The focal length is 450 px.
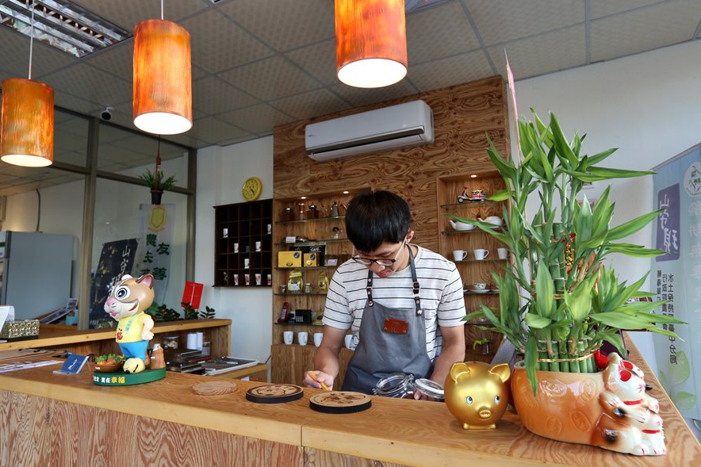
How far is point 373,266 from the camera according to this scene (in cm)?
187

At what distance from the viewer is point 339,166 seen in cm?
447

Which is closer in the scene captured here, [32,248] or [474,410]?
[474,410]

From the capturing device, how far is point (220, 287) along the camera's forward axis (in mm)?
5371

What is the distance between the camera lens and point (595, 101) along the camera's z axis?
3.60m

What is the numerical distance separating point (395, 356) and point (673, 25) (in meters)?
3.08

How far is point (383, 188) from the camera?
4.20 metres

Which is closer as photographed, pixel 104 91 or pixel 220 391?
pixel 220 391

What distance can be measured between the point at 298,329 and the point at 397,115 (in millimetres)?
2360

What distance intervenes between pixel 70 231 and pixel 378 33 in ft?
15.9

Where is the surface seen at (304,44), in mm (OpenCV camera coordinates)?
(-332, -1379, 3283)

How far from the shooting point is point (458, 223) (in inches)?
150

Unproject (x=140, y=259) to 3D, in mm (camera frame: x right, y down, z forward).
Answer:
(-2423, 302, 5197)

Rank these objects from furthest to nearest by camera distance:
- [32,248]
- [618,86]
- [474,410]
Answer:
[32,248] → [618,86] → [474,410]

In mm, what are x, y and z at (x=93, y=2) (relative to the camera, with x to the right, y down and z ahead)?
(-1598, -1433, 2798)

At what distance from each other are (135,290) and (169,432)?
511 millimetres

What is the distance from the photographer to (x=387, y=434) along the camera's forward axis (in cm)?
92

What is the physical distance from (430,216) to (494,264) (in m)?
0.68

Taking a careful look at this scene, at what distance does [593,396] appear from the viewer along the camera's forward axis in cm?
78

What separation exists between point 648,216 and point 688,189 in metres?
2.58

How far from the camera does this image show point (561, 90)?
12.2ft

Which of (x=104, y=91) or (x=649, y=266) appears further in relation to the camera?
(x=104, y=91)

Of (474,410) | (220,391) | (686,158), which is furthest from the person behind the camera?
(686,158)
